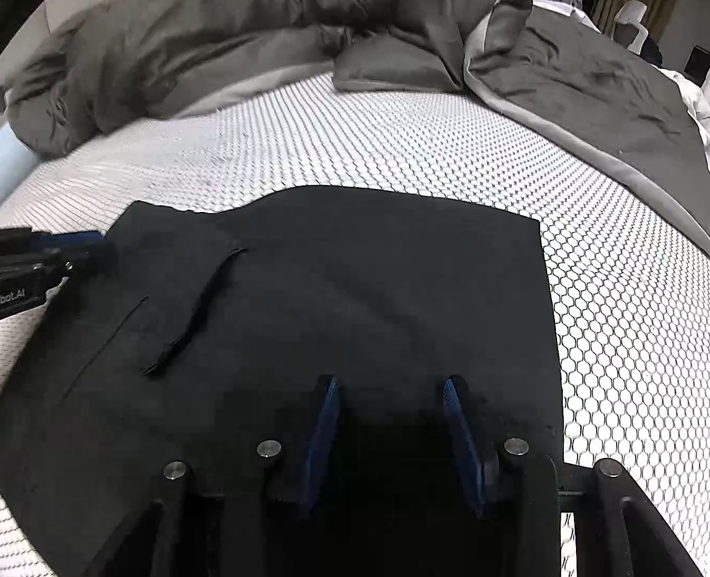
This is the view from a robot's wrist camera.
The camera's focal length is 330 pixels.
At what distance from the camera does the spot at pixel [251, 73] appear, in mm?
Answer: roughly 406 mm
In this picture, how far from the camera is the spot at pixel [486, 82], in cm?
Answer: roughly 37.1 cm
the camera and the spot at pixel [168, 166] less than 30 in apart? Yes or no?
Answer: yes
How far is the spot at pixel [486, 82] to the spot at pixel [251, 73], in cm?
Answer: roughly 34.7 cm
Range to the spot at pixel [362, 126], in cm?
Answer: roughly 30.7 cm
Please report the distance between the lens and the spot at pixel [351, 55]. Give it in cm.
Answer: roughly 40.9 cm
